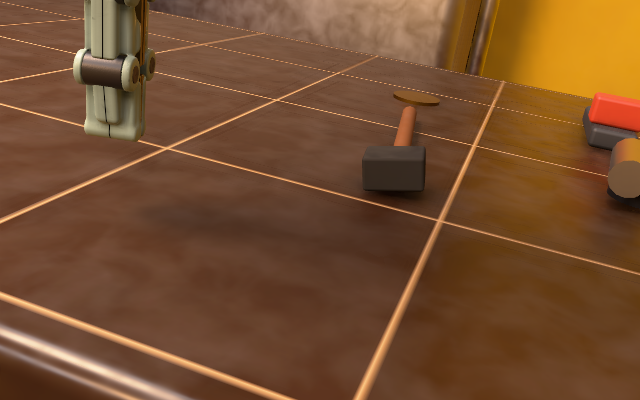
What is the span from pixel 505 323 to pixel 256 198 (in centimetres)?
21.0

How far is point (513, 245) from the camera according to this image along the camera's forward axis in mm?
464

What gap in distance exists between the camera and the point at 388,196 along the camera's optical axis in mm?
521

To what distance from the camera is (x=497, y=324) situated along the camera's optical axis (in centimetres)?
35.7

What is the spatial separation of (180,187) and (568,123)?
2.098 ft

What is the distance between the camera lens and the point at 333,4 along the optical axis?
1614mm

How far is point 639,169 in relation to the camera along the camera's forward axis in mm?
555

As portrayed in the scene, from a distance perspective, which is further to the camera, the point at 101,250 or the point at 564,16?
the point at 564,16

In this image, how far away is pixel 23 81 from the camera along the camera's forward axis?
2.252 ft

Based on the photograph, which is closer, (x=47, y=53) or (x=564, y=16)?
(x=47, y=53)

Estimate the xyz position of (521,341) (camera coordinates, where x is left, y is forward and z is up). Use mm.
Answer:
(-113, 344, -79)

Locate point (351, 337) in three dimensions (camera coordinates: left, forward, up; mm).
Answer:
(-17, 324, -73)

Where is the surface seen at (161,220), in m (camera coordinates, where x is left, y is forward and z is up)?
(0.108, 0.418, -0.014)

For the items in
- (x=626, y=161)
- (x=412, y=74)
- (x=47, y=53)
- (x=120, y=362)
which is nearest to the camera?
(x=120, y=362)

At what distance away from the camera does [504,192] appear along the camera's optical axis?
57.3cm

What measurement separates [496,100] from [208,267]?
2.390 ft

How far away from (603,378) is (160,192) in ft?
1.044

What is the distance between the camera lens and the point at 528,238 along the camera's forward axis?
0.481m

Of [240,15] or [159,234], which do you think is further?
[240,15]

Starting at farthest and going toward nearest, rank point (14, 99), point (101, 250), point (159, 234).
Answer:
point (14, 99)
point (159, 234)
point (101, 250)

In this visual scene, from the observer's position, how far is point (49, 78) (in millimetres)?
714

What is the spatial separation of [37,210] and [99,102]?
9.0 centimetres
